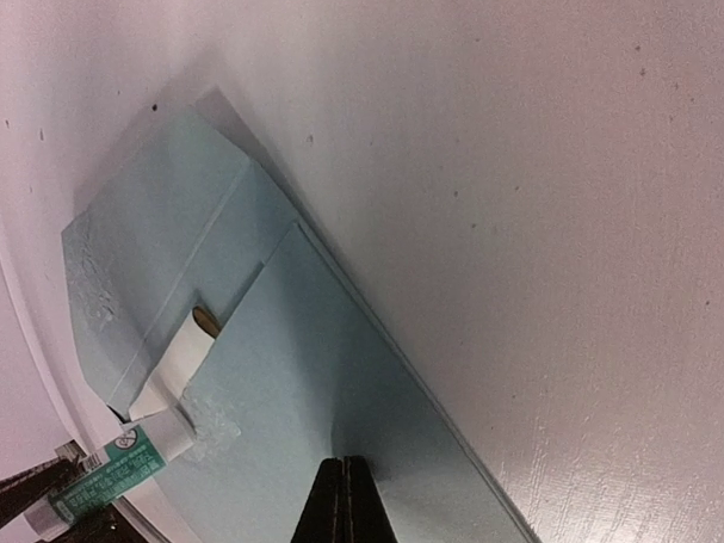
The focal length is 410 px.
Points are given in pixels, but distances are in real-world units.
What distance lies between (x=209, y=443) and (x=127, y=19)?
0.15 metres

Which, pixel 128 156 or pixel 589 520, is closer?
pixel 589 520

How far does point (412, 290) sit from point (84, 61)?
140mm

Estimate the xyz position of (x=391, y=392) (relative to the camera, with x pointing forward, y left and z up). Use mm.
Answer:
(79, -6, -24)

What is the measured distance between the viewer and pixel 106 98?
10.6 centimetres

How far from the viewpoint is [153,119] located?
0.311 ft

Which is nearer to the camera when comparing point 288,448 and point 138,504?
point 288,448

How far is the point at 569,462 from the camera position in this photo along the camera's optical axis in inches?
2.45

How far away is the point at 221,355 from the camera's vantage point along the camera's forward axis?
11.1cm

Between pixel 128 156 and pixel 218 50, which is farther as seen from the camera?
pixel 128 156

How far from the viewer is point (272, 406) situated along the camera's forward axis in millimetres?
104

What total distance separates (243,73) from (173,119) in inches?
1.13

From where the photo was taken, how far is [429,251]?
65mm

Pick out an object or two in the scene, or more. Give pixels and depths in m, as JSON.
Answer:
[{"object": "teal envelope", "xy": [274, 374], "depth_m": 0.099}, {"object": "letter", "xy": [203, 324], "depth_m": 0.110}, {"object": "green-and-white glue stick", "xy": [122, 462], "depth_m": 0.118}]

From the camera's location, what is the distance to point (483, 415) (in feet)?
0.23

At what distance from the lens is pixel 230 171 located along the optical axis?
8.4 cm

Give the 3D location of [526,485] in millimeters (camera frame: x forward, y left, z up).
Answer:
(69, -32, -42)

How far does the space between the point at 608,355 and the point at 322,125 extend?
0.06m
